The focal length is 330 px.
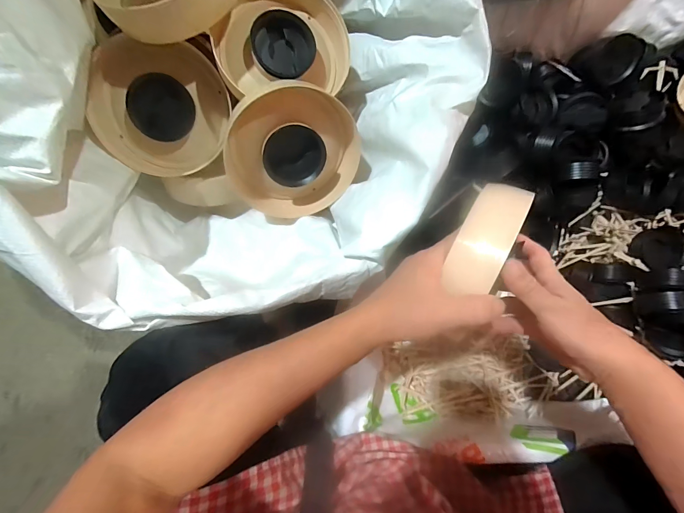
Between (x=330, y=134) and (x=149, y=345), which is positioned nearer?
(x=149, y=345)

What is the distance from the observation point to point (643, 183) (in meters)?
0.547

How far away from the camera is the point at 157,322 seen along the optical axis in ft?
1.085

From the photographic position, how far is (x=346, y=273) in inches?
14.39

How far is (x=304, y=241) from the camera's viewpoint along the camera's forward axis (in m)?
0.418

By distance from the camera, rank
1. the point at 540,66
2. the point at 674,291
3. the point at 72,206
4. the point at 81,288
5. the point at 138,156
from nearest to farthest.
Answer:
the point at 81,288 → the point at 72,206 → the point at 138,156 → the point at 674,291 → the point at 540,66

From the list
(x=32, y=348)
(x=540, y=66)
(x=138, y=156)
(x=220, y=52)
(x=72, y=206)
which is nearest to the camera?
(x=72, y=206)

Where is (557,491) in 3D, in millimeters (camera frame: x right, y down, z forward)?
(251, 274, 384)

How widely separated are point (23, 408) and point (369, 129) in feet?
2.822

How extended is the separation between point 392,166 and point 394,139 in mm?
34

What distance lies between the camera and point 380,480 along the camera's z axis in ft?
1.246

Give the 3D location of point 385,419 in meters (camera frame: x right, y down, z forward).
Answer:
(0.068, 0.252, 0.510)

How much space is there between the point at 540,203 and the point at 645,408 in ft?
1.385

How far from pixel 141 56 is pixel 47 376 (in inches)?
26.65

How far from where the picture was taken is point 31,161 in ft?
0.896

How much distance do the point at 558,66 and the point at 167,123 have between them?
63.8 cm

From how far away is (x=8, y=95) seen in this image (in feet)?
0.827

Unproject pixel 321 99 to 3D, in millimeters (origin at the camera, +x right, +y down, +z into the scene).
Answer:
(-25, -184, 386)

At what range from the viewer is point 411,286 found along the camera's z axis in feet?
0.871

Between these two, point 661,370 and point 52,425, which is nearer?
point 661,370

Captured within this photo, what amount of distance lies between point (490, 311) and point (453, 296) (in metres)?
0.030

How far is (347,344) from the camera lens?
0.259 metres

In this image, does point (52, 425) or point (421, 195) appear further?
point (52, 425)
